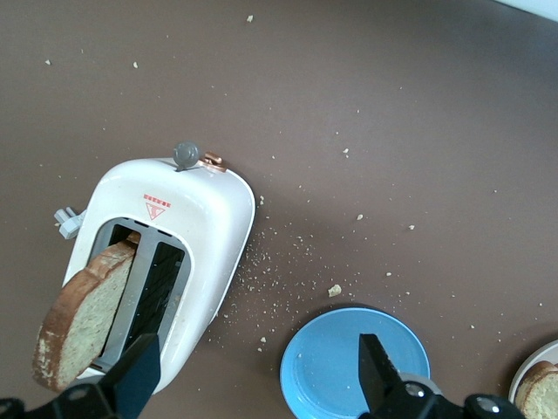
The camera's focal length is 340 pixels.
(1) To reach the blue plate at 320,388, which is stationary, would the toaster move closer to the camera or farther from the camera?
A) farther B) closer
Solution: A) farther
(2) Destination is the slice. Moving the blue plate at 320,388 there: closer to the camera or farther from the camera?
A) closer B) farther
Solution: A) closer
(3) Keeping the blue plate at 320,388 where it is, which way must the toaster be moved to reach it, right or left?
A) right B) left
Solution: A) right
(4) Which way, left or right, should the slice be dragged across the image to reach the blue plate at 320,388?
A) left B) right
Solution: B) right
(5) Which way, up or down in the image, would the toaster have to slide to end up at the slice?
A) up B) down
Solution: B) down
